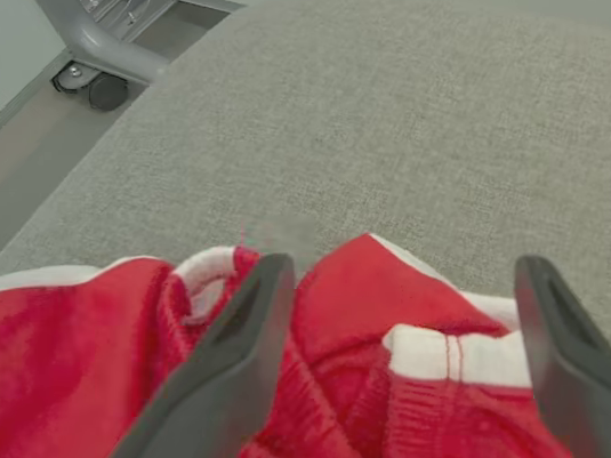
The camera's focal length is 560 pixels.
Input: How far off is the surface at (59, 215) from whoever took this picture in inches?
Output: 10.6 inches.
Input: How far off is the surface at (594, 168) from whoever took this picture in inches?
Output: 8.3 inches.
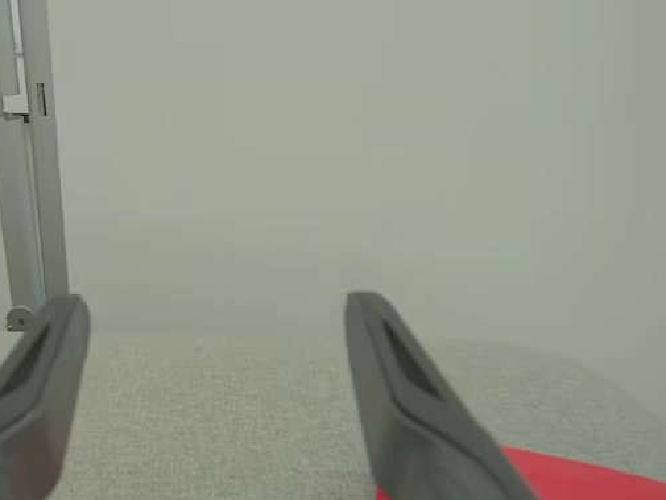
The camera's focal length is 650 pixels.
Input: How far off is the surface at (157, 42) from whoever took this picture in inches?
Output: 26.5 inches.
Input: How far off is the surface at (511, 410) from whoever took this picture in inches?
Output: 17.3 inches.
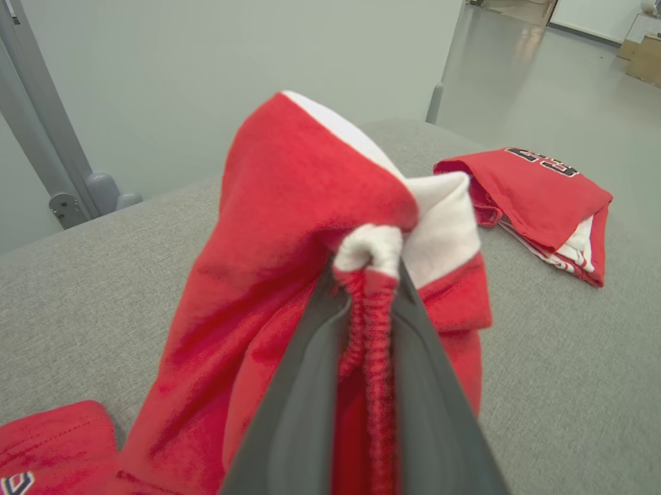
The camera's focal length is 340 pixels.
Input: How far off is the folded jersey at (533, 192) from whoever took this picture in inches?
Output: 13.7 inches.
Input: How far off is the surface at (553, 225) from whoever took this picture in inches?
Output: 13.0 inches.
